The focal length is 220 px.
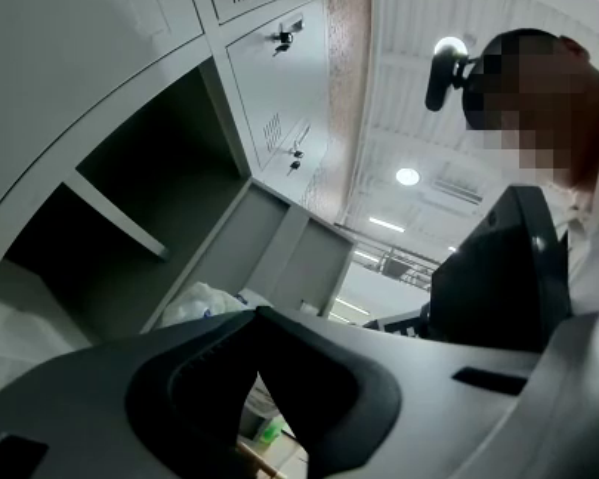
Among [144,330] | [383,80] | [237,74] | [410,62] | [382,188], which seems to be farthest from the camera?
[382,188]

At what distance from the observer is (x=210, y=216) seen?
0.39m

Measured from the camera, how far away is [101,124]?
0.439 feet

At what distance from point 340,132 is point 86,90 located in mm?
3052

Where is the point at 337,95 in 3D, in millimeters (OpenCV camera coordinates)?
(467, -1520, 2111)

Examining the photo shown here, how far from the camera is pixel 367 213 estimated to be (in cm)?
633.8

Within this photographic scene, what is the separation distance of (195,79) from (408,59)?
13.940 ft

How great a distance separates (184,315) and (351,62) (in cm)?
302.8

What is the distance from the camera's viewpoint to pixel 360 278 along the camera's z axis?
4.92 metres

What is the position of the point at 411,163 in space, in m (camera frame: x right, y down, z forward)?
(2.404, -1.512, 4.403)

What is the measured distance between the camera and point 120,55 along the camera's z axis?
115 millimetres

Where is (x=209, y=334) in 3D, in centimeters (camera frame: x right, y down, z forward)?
(-3.2, 3.7, 7.8)

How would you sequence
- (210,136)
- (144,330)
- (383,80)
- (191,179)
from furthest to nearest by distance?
(383,80) → (191,179) → (210,136) → (144,330)

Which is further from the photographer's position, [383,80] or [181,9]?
[383,80]

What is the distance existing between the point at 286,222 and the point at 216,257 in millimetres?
147

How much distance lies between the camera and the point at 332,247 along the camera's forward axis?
45.9 centimetres

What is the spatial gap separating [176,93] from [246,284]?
359 millimetres

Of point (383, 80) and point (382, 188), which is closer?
point (383, 80)

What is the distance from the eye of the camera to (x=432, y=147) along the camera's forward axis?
3912 mm

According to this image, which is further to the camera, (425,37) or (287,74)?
(425,37)

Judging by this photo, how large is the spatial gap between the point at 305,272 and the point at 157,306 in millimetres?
270

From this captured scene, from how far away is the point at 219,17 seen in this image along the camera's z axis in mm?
184

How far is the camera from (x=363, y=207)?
6230mm
